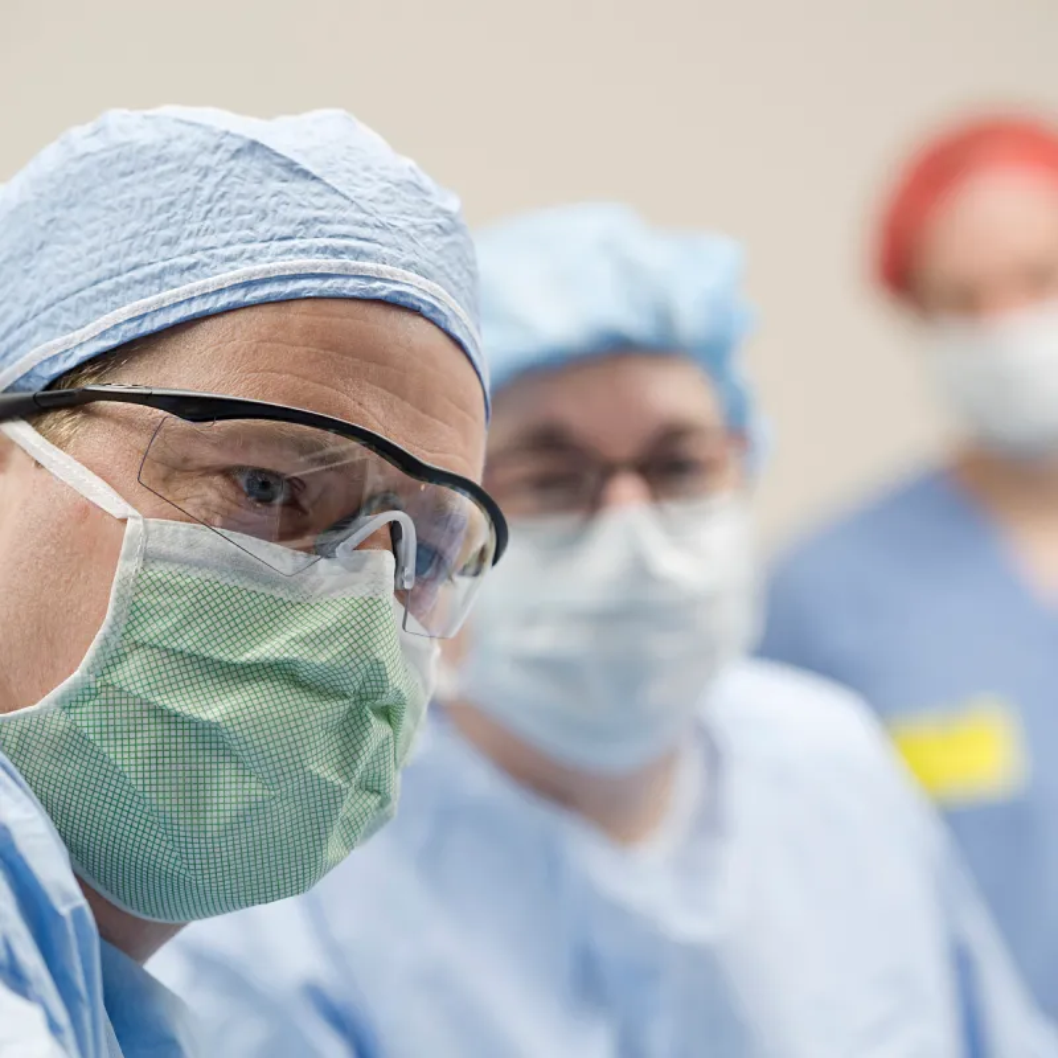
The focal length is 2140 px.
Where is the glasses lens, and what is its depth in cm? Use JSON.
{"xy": [320, 505], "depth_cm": 68.4}
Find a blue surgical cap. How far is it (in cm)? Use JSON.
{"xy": [612, 295], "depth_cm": 98.3}
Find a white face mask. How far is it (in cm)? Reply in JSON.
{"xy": [612, 628], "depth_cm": 97.1}
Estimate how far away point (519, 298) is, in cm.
98.5
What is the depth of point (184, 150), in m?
0.692
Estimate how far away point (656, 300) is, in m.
0.989
